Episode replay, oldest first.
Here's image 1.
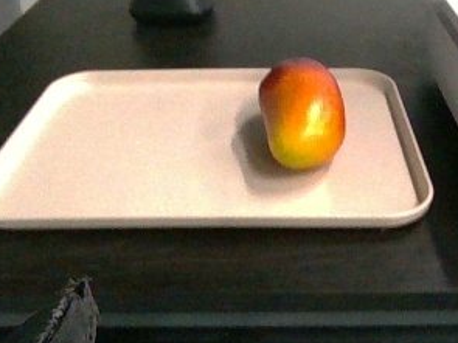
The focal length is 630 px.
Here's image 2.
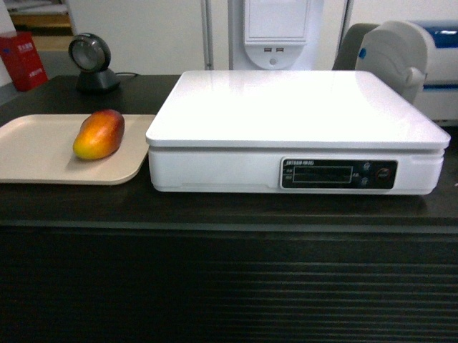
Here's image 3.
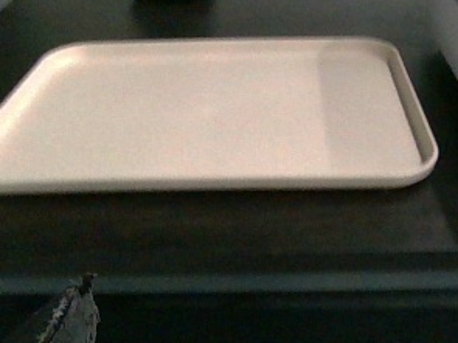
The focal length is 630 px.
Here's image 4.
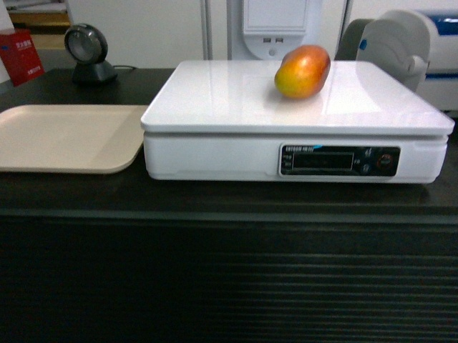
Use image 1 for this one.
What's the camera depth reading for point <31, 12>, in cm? 77.4
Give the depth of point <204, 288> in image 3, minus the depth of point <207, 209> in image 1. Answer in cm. -7.4
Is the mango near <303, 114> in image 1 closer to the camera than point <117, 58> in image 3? yes
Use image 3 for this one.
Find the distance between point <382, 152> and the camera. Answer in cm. 40.3
